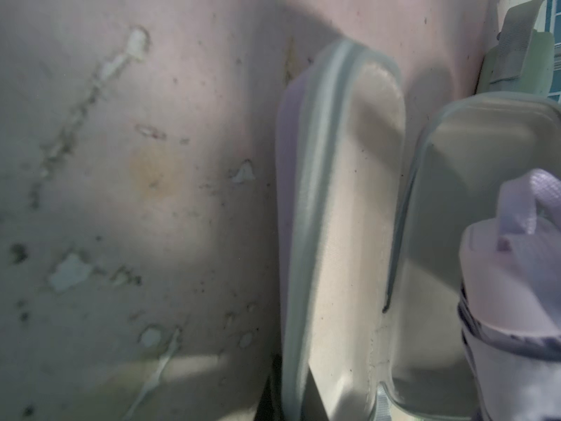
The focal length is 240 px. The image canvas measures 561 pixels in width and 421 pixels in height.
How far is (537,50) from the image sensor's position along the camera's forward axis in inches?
7.37

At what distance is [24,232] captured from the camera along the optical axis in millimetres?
48

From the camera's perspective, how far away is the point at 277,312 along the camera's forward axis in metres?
0.09

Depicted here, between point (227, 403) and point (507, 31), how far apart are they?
326mm

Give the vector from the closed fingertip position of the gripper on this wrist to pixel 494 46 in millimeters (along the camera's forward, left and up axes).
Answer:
(123, -190, 194)

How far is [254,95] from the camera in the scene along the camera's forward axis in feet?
0.24

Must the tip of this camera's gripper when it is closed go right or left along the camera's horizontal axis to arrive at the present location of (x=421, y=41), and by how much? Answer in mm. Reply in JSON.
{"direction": "right", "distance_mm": 73}

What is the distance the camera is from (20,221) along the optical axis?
4.8 cm

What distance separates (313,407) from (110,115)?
8.5 centimetres

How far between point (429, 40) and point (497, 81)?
118mm

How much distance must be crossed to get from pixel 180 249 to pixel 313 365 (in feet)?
0.25

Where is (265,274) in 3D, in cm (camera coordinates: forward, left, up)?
(8.5, 0.5, -2.2)

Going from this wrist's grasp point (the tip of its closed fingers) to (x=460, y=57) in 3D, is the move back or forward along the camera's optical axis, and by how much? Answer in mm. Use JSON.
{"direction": "forward", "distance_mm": 85}

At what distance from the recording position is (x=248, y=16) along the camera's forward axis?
0.07 metres

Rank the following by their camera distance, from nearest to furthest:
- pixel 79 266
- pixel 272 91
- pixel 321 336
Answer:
pixel 79 266
pixel 272 91
pixel 321 336

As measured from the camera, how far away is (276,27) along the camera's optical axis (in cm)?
7.5

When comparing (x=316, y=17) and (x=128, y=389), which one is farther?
(x=316, y=17)

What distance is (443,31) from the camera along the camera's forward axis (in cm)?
14.9

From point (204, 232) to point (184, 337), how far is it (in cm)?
3.0

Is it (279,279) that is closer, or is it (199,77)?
(199,77)

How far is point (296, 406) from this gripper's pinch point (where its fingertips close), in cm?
2.8

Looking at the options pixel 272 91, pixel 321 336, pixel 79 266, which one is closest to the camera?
pixel 79 266

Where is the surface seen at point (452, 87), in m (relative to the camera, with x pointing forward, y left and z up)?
(0.179, -0.130, 0.086)

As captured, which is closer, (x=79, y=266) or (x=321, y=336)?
(x=79, y=266)

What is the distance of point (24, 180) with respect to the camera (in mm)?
48

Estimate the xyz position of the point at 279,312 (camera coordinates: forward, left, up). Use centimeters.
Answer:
(9.3, 0.0, -3.9)

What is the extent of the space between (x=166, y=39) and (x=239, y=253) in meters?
0.06
